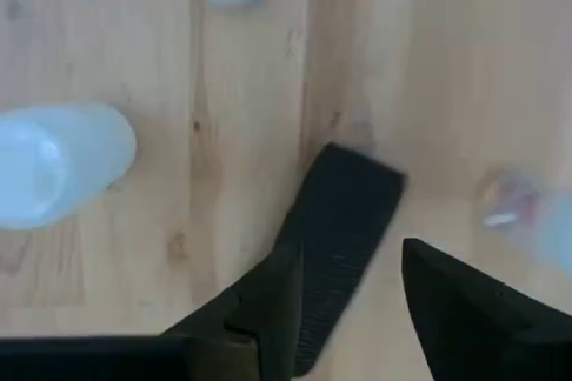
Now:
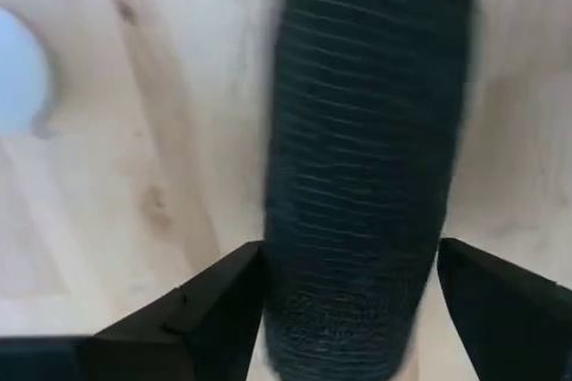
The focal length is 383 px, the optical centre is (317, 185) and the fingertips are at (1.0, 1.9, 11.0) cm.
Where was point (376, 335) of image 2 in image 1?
[319, 334]
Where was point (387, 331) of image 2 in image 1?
[323, 332]
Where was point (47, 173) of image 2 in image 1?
[103, 215]
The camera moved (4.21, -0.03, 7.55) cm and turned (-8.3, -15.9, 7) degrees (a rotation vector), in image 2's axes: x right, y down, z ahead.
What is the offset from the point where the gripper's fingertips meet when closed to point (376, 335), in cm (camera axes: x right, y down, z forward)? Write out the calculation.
In image 1: (319, 334)
Lens distortion: small
Without the rotation = (319, 334) rotated by (8.3, 15.9, -7) degrees = (441, 270)
Parallax in x = 441 - 376 = 65 px
Pixels from centre = 441 - 317 = 124 px
Depth = (focal length · move right - pixels from centre · move ahead) / parallax = (383 · 4.21 - 124 · 7.55) / 65 = (1612.43 - 936.2) / 65 = 676.23 / 65 = 10.4 cm
Right of the camera = (x - centre x) · depth / focal length = (376 - 317) · 10.4 / 383 = 1.6 cm
Down from the camera = (y - centre y) · depth / focal length = (335 - 185) · 10.4 / 383 = 4.1 cm
Offset = (right, down, depth) - fingertips = (1.6, 4.1, 10.4) - (1.0, 1.9, 11.0) = (0.6, 2.2, -0.6) cm
If I closed now, would that point be between the fingertips? no
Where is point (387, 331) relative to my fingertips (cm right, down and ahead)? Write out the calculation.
In image 1: (323, 332)
Lens distortion: small
Without the rotation = (323, 332) rotated by (8.3, 15.9, -7) degrees = (445, 268)
Parallax in y = 268 - 331 = -63 px
Pixels from centre = 268 - 185 = 83 px
Depth = (focal length · move down - pixels from centre · move ahead) / parallax = (383 · (-0.03) - 83 · 7.55) / (-63) = (-11.49 - 626.65) / (-63) = -638.14 / (-63) = 10.1 cm
Right of the camera = (x - centre x) · depth / focal length = (387 - 317) · 10.1 / 383 = 1.8 cm
Down from the camera = (y - centre y) · depth / focal length = (331 - 185) · 10.1 / 383 = 3.9 cm
Offset = (right, down, depth) - fingertips = (1.8, 3.9, 10.1) - (1.0, 1.9, 11.0) = (0.8, 2.0, -0.9) cm
If I closed now, would that point be between the fingertips? maybe
